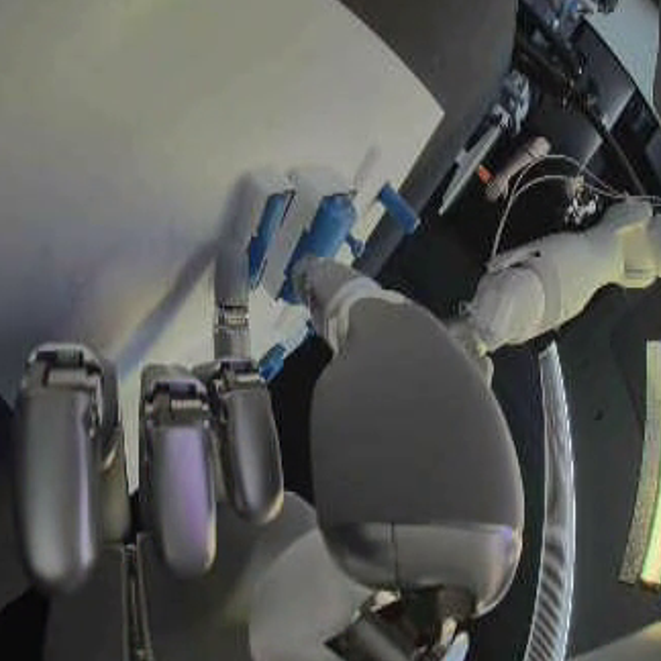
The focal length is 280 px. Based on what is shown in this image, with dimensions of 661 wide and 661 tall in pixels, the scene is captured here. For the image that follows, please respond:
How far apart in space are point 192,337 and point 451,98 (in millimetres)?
339

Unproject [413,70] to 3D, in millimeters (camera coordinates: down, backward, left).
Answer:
(-142, -156, -63)

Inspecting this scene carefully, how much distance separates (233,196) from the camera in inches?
4.13

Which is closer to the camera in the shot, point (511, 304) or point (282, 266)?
point (282, 266)

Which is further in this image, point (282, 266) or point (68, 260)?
point (282, 266)

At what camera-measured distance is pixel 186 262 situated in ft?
0.345

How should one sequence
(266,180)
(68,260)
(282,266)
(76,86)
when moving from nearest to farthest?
(76,86), (68,260), (266,180), (282,266)

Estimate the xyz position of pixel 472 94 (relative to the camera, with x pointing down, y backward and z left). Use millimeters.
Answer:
(-277, -333, -224)

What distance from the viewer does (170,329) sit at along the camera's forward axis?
4.91 inches

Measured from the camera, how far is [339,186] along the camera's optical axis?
142 millimetres

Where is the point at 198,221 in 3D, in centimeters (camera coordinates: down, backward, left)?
(-3.5, -9.6, 5.1)

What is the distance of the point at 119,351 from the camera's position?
0.099m

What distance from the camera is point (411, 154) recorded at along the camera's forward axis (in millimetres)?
276

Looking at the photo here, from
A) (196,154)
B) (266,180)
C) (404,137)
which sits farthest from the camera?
(404,137)

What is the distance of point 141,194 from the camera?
0.067 metres

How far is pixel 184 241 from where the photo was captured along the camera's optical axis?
96mm

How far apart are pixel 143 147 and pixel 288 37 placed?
58mm

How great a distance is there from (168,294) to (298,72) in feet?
0.307

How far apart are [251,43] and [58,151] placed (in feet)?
0.202

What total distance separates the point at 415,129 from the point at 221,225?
0.217 metres

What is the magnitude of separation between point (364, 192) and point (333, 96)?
0.401 ft

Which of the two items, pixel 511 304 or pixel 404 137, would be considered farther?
pixel 511 304

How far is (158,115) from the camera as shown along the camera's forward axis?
5.6cm
